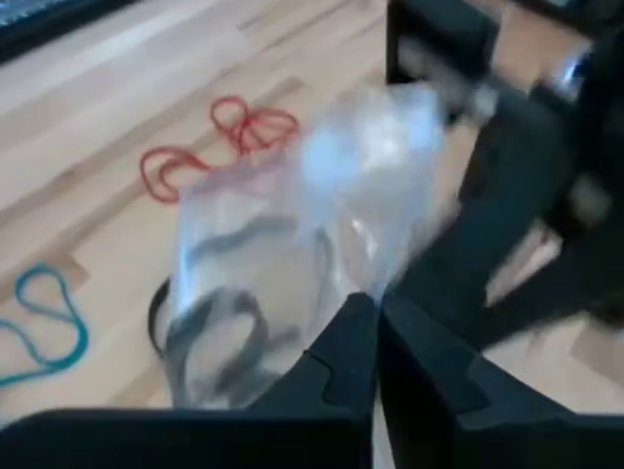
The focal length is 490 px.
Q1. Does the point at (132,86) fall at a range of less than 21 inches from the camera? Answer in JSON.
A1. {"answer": true}

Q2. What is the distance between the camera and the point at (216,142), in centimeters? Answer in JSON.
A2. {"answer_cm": 39.0}

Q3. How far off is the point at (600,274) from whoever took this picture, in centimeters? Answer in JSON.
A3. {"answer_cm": 12.9}

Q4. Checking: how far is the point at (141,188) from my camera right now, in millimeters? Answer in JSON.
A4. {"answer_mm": 358}

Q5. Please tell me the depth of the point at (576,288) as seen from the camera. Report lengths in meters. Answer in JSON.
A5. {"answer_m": 0.130}

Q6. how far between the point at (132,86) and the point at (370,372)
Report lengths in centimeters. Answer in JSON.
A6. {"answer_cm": 41.5}

